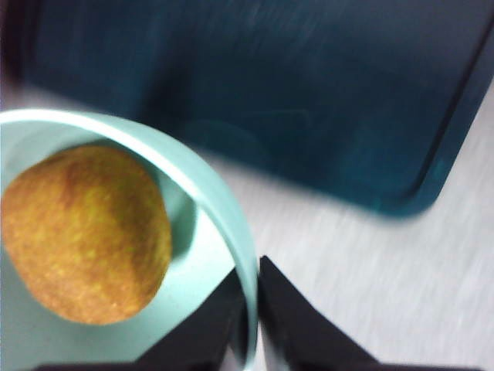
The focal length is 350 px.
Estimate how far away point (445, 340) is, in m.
0.225
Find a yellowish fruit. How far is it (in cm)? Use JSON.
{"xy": [86, 233], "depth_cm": 10.4}
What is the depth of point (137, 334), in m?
0.148
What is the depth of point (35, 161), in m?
0.122
